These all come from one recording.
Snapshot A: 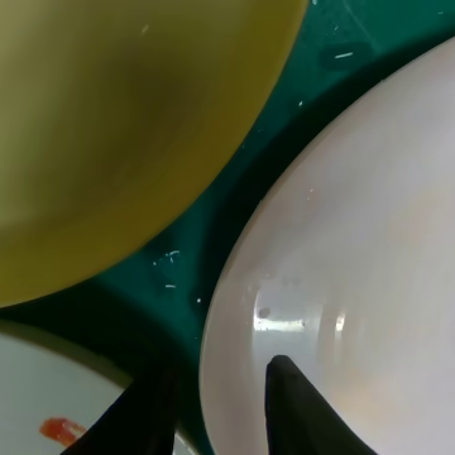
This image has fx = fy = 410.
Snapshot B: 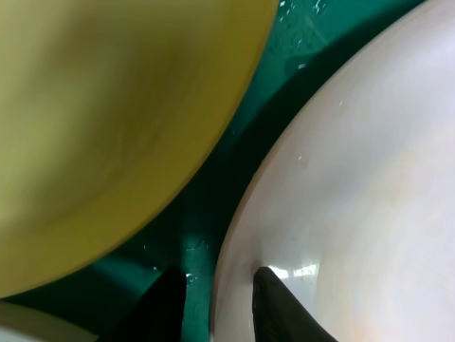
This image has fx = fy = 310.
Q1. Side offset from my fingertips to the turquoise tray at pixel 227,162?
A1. 0.3 cm right

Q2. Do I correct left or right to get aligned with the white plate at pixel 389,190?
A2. right

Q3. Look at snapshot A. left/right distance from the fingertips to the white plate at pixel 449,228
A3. 6.5 cm right

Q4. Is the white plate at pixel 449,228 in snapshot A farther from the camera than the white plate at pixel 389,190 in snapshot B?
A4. yes

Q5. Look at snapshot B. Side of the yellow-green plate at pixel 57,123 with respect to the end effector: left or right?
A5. left

